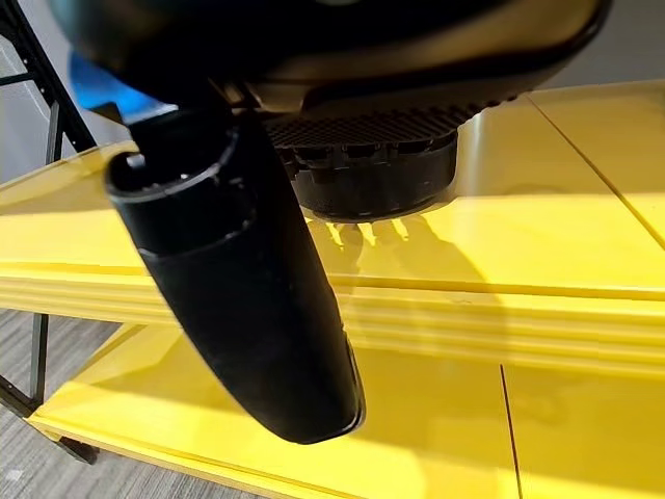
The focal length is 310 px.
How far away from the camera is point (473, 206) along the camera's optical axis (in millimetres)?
176

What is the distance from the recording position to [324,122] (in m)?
0.065

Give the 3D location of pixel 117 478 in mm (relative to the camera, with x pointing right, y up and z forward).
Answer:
(-488, -508, 709)

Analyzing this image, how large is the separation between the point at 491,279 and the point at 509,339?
0.091 feet

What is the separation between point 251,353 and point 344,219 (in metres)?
0.099

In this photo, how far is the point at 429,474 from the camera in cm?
45.2

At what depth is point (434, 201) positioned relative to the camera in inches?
7.15

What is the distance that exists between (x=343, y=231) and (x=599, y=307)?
0.361 feet

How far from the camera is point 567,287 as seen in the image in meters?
0.118

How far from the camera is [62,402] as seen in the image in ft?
2.239

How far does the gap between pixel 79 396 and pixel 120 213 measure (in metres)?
0.877

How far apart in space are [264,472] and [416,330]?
498 mm

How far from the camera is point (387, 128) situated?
0.069m

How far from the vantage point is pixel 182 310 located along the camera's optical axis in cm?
6.8

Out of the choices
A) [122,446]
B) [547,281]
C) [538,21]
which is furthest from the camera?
[122,446]

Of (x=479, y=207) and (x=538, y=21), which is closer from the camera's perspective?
(x=538, y=21)

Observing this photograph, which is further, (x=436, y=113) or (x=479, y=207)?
(x=479, y=207)

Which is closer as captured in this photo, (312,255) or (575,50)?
(575,50)

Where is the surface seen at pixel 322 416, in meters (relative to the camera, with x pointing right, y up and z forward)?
(-0.002, -0.043, 0.084)

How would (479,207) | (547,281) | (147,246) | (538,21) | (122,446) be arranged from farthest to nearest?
1. (122,446)
2. (479,207)
3. (547,281)
4. (147,246)
5. (538,21)

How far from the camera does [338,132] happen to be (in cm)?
7.1

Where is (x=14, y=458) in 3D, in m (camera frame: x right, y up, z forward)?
(-0.826, -0.525, 0.786)

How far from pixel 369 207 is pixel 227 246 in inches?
4.24
